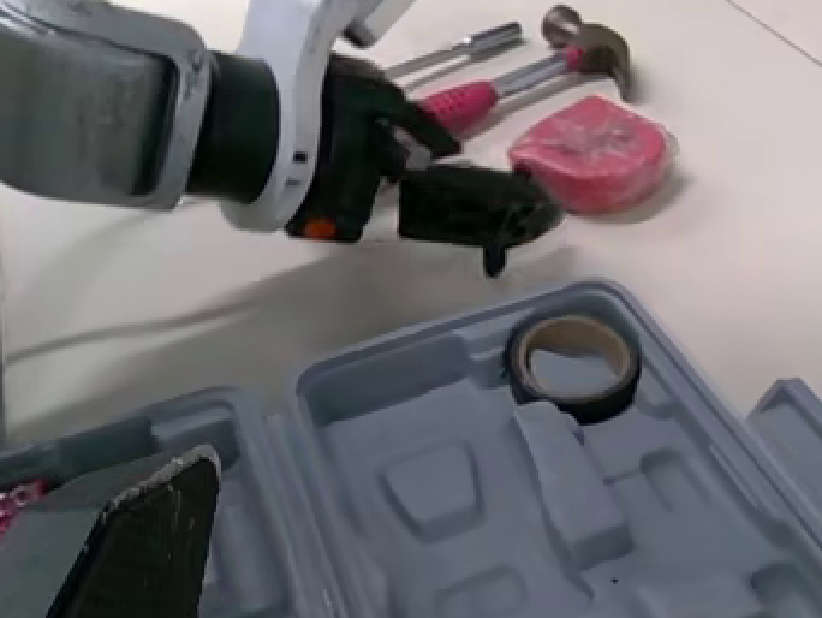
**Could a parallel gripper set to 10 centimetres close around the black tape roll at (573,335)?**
yes

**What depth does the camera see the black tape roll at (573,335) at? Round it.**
32 centimetres

